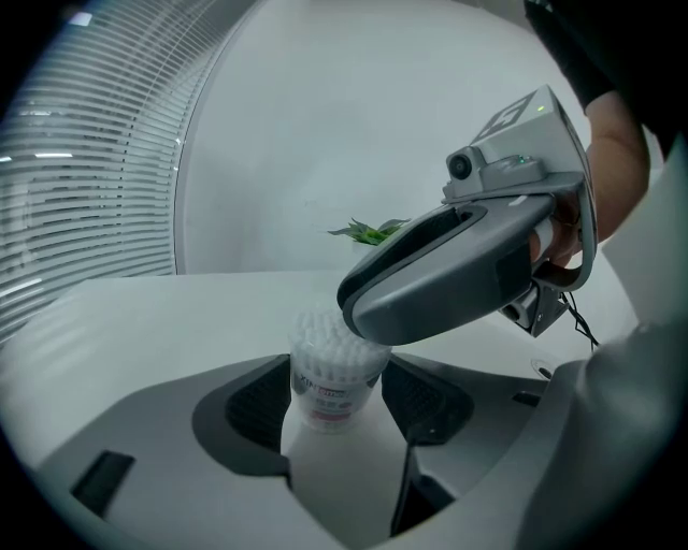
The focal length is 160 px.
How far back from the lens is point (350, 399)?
Somewhere near 75 millimeters.

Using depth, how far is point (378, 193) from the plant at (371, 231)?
Roughly 256 millimeters in a straight line.

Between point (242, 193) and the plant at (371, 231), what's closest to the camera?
The plant at (371, 231) is in front.

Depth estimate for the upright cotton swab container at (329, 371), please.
The depth is 68 millimeters.

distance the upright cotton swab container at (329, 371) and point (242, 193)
759 millimeters

